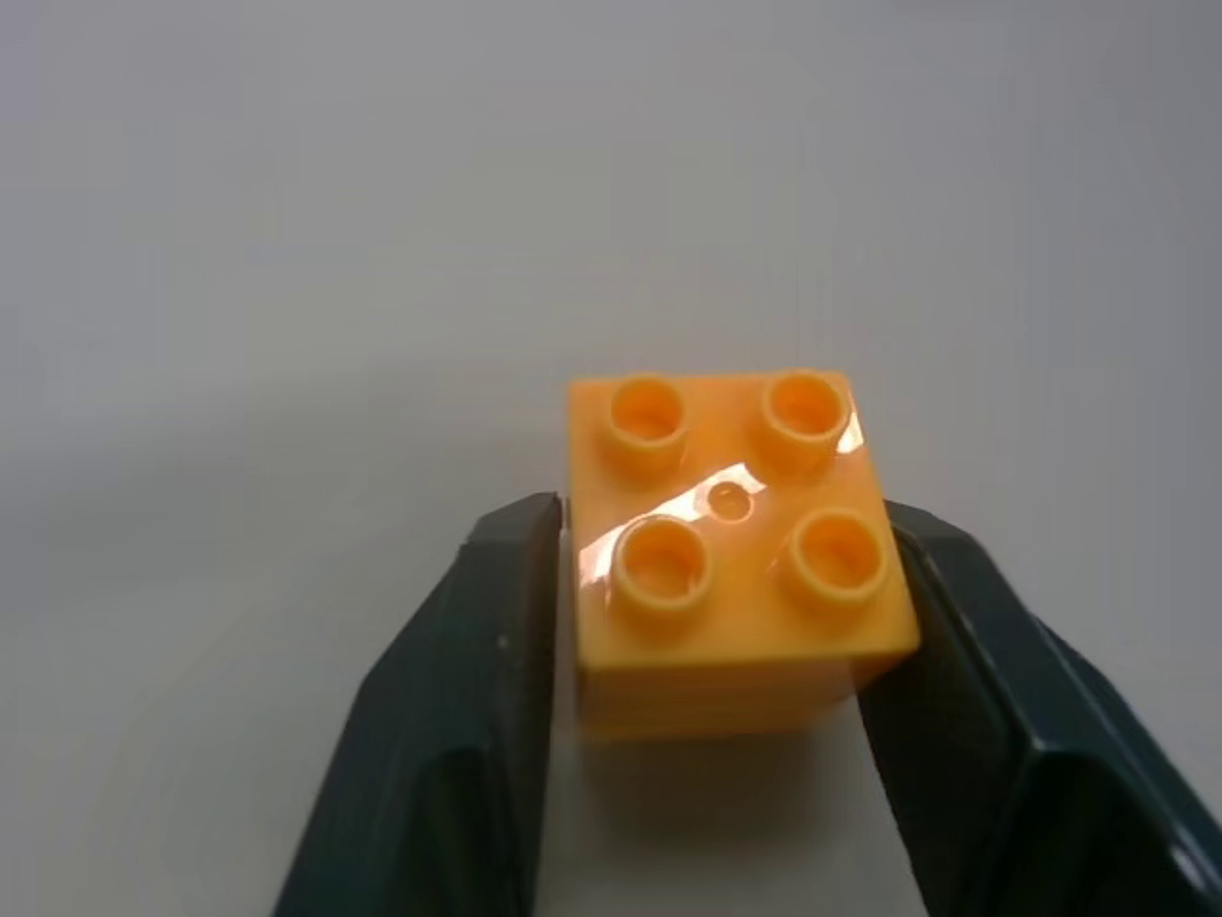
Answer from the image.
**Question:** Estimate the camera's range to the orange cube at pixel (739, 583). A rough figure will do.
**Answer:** approximately 7 centimeters

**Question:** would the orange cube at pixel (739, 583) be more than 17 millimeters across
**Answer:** yes

